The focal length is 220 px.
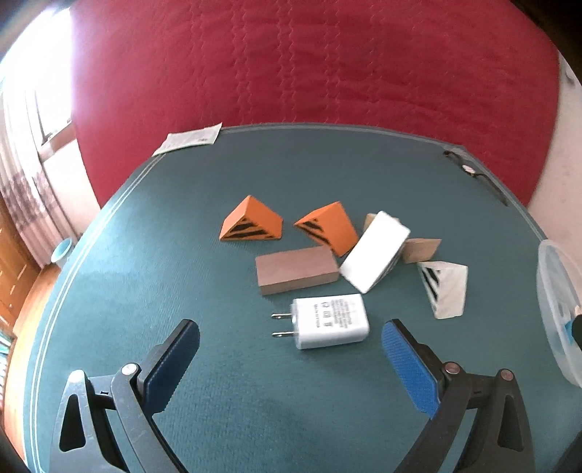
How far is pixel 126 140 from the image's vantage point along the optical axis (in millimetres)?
449

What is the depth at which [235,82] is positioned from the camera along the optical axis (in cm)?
37.9

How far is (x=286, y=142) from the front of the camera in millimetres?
357

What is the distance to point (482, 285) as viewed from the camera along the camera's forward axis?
0.522ft

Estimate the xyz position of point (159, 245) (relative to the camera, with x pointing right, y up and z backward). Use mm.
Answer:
(-135, 12, -201)

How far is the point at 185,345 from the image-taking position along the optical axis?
0.294ft

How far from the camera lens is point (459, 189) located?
273 mm

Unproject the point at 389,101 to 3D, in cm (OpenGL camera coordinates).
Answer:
(22.4, 36.1, -39.6)

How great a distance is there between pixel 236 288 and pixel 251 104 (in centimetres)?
45.0

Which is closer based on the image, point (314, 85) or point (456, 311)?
point (456, 311)

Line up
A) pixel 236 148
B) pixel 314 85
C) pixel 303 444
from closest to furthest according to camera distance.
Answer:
pixel 303 444 < pixel 236 148 < pixel 314 85

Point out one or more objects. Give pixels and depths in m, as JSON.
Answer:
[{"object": "green mat", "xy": [144, 291], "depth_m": 0.164}, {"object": "white block", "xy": [375, 251], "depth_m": 0.160}, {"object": "white USB wall charger", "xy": [329, 321], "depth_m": 0.126}, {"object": "white striped wedge", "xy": [445, 287], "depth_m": 0.141}]

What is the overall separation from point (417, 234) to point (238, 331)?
19.1cm

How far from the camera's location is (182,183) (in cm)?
27.9

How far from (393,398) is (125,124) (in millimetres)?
757

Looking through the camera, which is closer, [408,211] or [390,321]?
[390,321]

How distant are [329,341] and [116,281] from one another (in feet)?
0.664

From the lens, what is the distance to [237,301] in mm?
160
